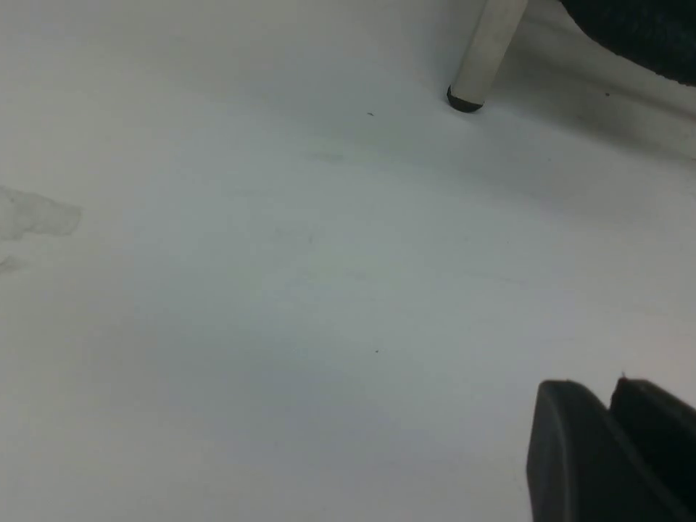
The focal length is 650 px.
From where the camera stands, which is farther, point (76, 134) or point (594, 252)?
point (594, 252)

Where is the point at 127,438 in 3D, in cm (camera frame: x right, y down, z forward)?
(-6.6, 5.3, 19.6)

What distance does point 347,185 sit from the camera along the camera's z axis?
29.8 cm

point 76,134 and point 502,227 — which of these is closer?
point 76,134

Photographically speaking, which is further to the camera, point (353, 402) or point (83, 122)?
point (83, 122)

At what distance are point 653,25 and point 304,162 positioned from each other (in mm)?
163

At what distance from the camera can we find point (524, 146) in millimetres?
358

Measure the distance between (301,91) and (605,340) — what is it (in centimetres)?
18.8

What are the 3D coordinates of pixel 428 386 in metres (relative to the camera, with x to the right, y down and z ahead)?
(0.029, 0.046, 0.238)

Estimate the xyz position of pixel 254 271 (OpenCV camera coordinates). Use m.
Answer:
(-0.036, 0.004, 0.251)

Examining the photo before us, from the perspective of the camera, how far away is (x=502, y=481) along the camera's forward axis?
0.724 feet

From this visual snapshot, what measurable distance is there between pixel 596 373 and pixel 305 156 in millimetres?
157

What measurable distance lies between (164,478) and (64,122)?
16.1 centimetres

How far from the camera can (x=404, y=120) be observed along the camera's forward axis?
0.343 metres

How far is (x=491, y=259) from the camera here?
0.955 feet

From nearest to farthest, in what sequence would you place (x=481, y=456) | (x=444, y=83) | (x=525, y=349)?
(x=481, y=456)
(x=525, y=349)
(x=444, y=83)

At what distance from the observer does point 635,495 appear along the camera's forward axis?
3.31 inches

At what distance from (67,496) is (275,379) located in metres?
0.072

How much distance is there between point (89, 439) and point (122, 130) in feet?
0.465

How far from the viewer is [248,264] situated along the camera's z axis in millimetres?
252

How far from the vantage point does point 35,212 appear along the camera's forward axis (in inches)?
9.51

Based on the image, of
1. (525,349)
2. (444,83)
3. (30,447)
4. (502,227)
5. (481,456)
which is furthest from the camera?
(444,83)

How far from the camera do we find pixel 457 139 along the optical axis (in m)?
0.346
